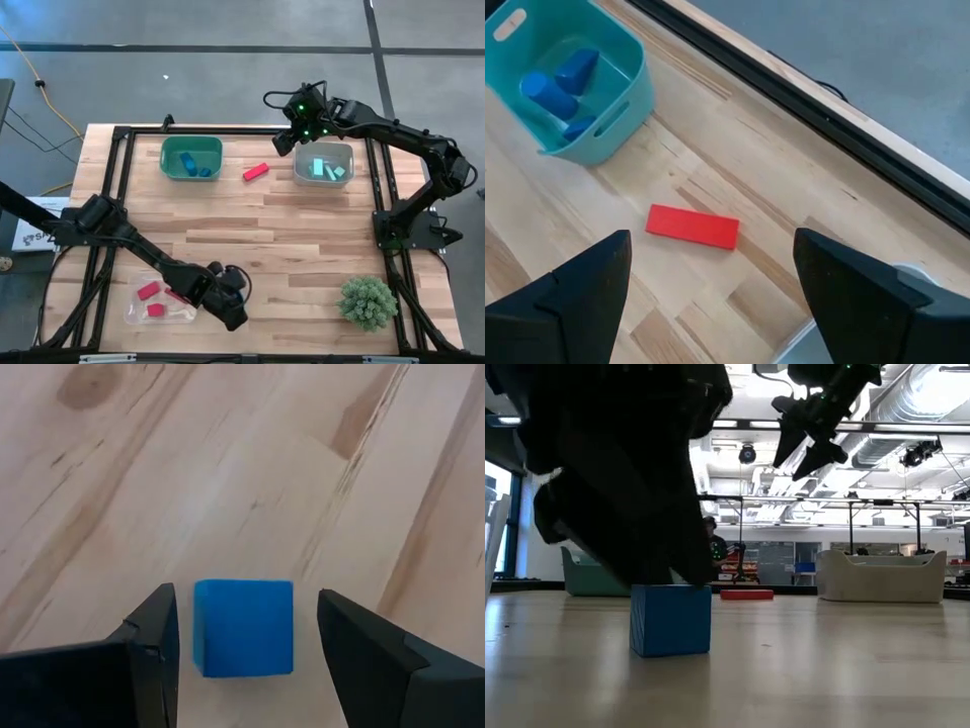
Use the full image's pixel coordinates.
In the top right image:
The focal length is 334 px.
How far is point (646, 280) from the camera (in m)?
0.34
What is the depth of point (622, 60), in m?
0.40
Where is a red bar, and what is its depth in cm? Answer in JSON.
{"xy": [694, 226], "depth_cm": 32.6}
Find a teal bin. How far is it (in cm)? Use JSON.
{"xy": [561, 83], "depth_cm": 40.4}
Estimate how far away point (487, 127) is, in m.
0.44
